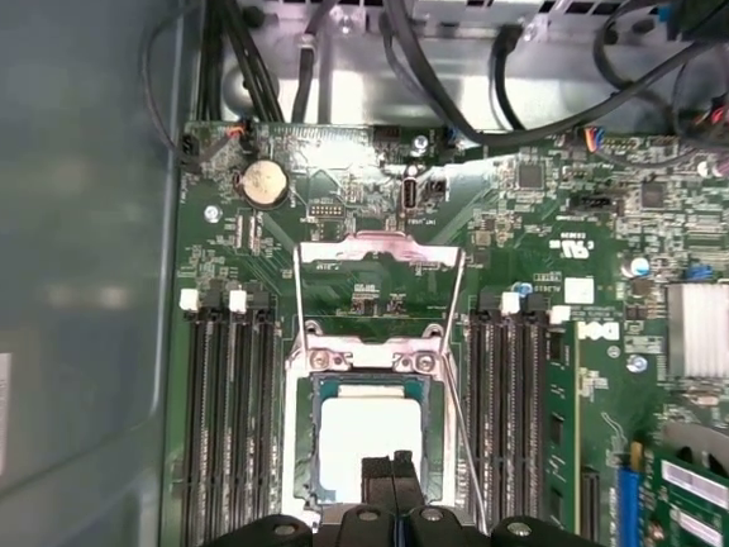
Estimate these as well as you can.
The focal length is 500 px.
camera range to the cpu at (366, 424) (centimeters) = 21.4
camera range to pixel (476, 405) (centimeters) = 22.2
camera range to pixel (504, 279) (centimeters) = 23.0
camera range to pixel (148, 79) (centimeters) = 19.3
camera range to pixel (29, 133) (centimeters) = 12.7
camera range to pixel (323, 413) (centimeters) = 21.4
